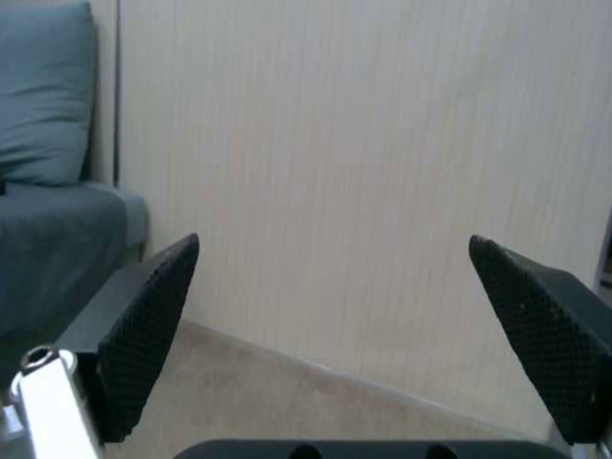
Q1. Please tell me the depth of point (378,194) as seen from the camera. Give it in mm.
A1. 769 millimetres

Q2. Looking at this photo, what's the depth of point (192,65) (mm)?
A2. 859 millimetres

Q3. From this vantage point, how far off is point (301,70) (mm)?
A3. 776 millimetres

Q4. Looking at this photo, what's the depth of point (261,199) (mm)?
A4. 858 millimetres

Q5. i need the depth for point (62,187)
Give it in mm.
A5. 836 millimetres

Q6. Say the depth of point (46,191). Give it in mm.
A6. 775 millimetres

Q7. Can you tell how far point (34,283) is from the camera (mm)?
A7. 633 millimetres

